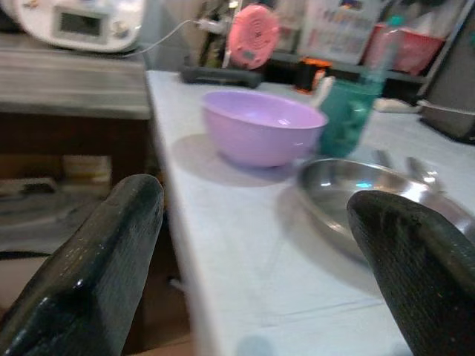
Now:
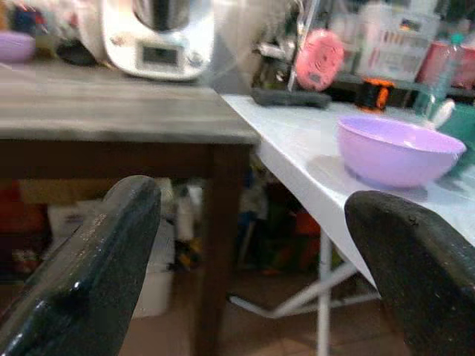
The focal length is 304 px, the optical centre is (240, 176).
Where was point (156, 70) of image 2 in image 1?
[75, 40]
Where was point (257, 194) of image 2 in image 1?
hidden
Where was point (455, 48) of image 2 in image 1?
[393, 31]
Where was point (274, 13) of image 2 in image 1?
out of view
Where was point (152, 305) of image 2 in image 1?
hidden
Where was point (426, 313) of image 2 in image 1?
on the gripper
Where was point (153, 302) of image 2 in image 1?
hidden
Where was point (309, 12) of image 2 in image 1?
out of view
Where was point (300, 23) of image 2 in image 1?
out of view
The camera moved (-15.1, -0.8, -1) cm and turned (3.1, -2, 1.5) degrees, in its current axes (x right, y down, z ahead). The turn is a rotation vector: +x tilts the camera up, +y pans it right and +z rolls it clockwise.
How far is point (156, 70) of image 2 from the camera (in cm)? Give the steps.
Match in image 1: (75, 40)
Lens distortion: small
Corrected for the turn = (75, 40) rotated by (-3.1, 2, -1.5) degrees = (89, 66)
Disparity in x = 89 - 156 = -67 px
Pixels from centre = 89 - 240 = -151 px
Depth = (focal length * move right - pixels from centre * move ahead) / disparity = (304 * (-15.1) - (-151) * (-1)) / (-67) = (-4590.4 - 151) / (-67) = -4741.4 / (-67) = 70.8 cm
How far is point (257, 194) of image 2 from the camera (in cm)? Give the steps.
Match in image 1: hidden, so can't triangulate
Depth by eye ≈ 85.0 cm
